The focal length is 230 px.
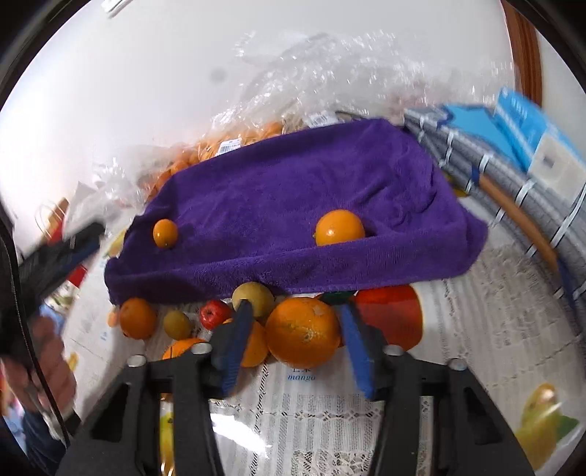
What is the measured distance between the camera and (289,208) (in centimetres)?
21.4

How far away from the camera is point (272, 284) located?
0.480 ft

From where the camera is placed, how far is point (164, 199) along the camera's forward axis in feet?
0.919

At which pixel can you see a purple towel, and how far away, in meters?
[293, 183], 0.242 meters

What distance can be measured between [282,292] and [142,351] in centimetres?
14.8

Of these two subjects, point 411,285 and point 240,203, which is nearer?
point 411,285

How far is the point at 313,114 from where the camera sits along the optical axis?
11.23 inches

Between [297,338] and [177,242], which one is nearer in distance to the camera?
[297,338]

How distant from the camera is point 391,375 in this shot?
65 millimetres

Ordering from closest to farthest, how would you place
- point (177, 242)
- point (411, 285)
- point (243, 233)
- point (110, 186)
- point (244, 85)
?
1. point (411, 285)
2. point (243, 233)
3. point (177, 242)
4. point (110, 186)
5. point (244, 85)

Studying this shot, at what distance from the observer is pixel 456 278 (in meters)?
0.124

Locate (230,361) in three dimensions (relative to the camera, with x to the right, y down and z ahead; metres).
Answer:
(-0.024, 0.041, 0.073)

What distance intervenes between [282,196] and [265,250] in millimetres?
71

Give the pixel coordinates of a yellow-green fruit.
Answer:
[253,295]

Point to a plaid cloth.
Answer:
[513,190]

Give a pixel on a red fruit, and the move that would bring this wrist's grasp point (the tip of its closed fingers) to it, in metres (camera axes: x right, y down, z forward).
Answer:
[214,313], offset (-0.057, 0.007, 0.013)

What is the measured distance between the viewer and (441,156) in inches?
7.09

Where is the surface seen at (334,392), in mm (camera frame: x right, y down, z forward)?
(21, 80, 107)

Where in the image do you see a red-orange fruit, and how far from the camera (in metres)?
(392, 315), 0.126 metres

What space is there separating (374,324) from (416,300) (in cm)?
3.2

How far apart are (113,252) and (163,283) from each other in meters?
0.250

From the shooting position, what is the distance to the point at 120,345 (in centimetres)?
16.7

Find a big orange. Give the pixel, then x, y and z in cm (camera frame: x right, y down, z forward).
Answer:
(302, 331), at (0.3, 4.1, 10.8)
